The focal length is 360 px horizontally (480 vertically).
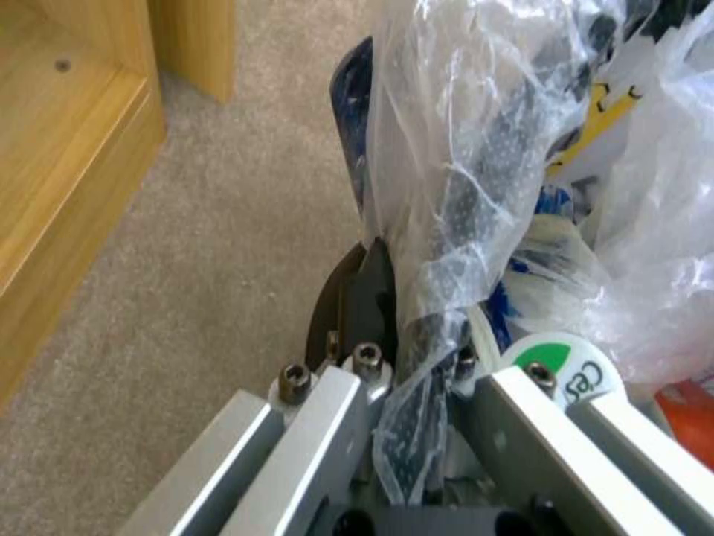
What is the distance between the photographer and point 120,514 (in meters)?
0.328

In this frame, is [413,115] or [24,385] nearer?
[413,115]

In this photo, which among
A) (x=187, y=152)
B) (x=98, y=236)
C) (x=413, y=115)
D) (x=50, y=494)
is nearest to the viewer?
(x=413, y=115)

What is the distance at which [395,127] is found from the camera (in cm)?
13.4

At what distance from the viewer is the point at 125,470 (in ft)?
1.116

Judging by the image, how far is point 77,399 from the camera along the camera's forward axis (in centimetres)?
34.6

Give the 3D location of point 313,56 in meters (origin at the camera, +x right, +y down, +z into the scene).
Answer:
(-0.072, -0.275, 0.614)

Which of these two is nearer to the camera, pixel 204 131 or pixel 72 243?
pixel 72 243

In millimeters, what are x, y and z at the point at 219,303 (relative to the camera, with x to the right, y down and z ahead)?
(-158, 28, 418)

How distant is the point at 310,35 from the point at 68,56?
38.1cm

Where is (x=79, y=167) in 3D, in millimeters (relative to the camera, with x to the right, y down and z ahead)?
(-254, -72, 328)

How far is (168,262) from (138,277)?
0.107 ft

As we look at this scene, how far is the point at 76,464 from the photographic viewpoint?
0.331 meters

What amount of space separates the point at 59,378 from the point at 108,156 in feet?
0.556

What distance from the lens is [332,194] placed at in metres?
0.524

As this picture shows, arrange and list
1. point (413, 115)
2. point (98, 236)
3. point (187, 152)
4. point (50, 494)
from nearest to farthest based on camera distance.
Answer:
point (413, 115)
point (50, 494)
point (98, 236)
point (187, 152)

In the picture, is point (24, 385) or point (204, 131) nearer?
point (24, 385)

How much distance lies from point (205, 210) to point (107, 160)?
11.4 centimetres

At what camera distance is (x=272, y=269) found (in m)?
0.454

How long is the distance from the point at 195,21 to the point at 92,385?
1.062 ft

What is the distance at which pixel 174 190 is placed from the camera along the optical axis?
447 millimetres

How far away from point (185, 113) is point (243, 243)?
0.167 metres

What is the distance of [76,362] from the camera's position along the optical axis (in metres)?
0.356
